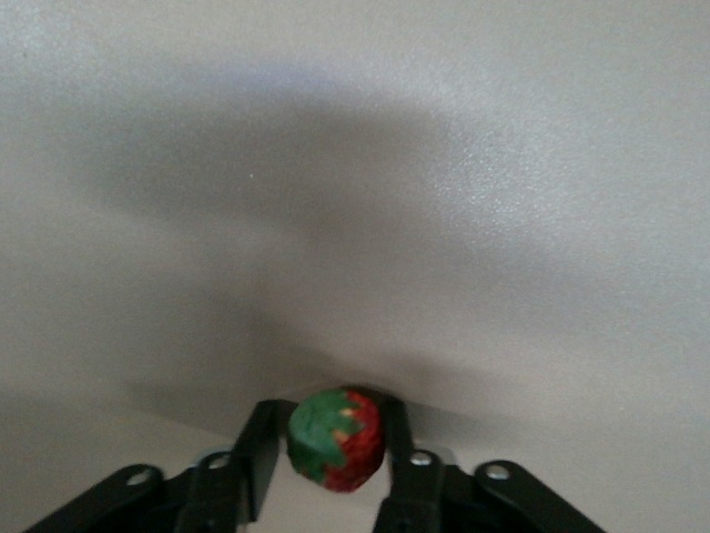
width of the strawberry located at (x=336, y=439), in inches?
1 inch

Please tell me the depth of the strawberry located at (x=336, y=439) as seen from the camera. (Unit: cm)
12 centimeters

